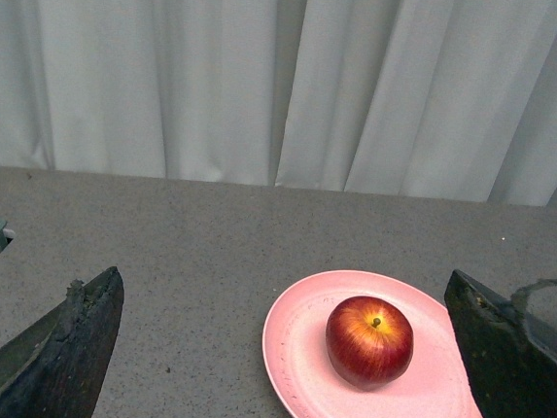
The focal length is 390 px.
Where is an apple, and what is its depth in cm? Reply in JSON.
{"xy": [369, 336], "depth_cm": 34.7}
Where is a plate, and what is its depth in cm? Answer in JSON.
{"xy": [428, 403], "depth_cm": 36.8}
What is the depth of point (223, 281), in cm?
50.1
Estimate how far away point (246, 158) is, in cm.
69.0
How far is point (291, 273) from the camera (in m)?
0.52
